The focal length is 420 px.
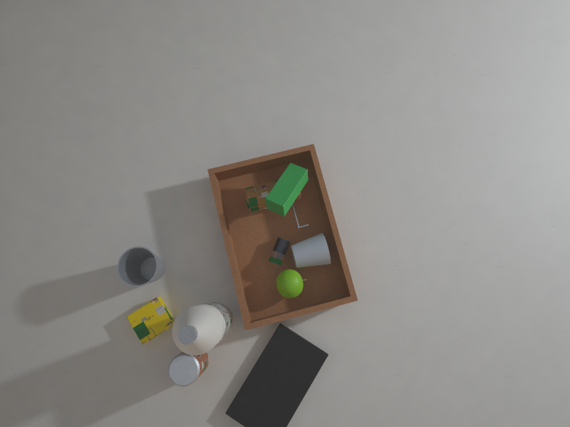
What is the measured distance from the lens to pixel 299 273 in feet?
3.324

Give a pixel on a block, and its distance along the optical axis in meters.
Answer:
[286, 189], 0.930 meters

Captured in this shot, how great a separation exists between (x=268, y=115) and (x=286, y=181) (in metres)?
0.237

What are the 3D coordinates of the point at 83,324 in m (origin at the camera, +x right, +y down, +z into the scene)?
(-0.477, 0.263, 0.987)

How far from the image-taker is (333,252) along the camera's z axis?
102.4cm

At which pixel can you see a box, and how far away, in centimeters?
[151,319], 96.4 centimeters

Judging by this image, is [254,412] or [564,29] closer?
[254,412]

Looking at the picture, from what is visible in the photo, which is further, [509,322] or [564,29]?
[564,29]

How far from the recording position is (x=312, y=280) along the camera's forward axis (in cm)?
101.0

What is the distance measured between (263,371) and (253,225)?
0.343m

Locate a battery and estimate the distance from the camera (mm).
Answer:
(279, 251), 989 mm

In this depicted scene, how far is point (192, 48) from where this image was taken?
111.8cm

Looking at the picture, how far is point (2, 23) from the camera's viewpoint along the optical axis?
1122 millimetres

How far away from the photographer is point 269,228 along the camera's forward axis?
103.1 centimetres

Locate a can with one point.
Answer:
[187, 368]

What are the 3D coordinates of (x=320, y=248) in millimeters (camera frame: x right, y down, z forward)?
(81, 81, 951)

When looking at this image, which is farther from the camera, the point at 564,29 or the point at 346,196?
the point at 564,29

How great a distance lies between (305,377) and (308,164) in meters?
0.514

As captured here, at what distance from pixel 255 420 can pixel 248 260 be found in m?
0.361

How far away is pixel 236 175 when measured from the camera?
104.4cm

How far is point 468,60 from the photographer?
1.124 meters
